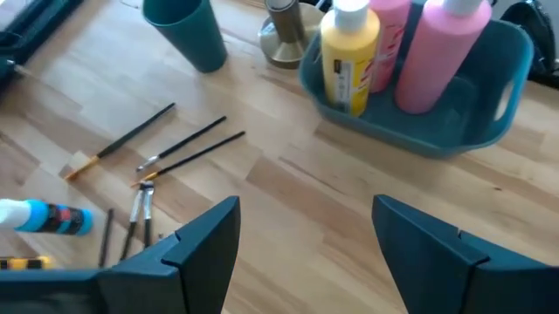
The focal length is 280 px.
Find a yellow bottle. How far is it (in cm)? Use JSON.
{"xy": [350, 25], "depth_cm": 22.3}
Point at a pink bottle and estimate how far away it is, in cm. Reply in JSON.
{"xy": [455, 18], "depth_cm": 21.7}
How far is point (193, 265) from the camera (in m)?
0.062
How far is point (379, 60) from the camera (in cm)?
29.9
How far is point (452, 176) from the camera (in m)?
0.315
